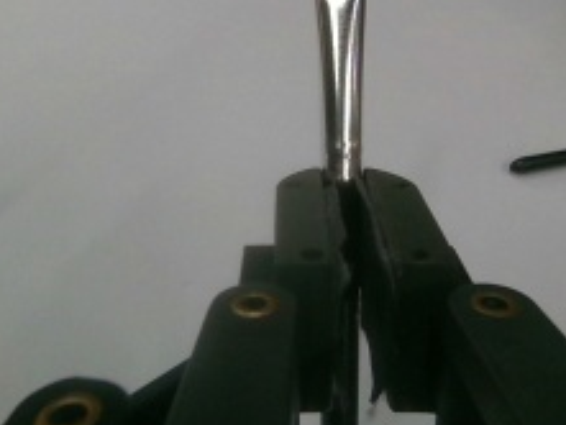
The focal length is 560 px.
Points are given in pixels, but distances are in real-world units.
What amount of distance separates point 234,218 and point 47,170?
0.075m

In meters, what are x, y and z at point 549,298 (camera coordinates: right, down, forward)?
(0.101, 0.032, 0.210)

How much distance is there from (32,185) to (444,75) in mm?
196

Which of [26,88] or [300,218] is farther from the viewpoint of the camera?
[26,88]

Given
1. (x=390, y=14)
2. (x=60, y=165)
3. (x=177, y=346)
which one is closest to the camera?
(x=177, y=346)

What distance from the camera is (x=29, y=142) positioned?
0.222m

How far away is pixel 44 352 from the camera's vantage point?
7.01 inches

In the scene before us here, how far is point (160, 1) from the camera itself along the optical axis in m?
0.281

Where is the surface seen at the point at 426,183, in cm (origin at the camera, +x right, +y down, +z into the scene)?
(6.1, -1.3, 23.4)

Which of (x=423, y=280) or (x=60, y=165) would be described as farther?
(x=60, y=165)

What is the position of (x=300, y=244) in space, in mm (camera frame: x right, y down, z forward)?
(3, 5, 82)

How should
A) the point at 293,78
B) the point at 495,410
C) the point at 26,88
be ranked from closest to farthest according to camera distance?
the point at 495,410
the point at 26,88
the point at 293,78

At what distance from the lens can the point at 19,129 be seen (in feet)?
0.739

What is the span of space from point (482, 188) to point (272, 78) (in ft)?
0.351

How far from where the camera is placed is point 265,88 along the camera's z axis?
25.5cm

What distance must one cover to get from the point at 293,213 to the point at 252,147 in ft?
0.483

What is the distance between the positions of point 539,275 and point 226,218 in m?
0.123

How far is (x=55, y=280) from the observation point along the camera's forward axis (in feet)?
0.628

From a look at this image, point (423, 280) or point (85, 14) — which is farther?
point (85, 14)

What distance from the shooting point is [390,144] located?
9.63 inches

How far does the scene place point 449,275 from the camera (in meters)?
0.076

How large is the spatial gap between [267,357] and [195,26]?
0.787 feet

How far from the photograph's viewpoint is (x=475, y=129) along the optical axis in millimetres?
256
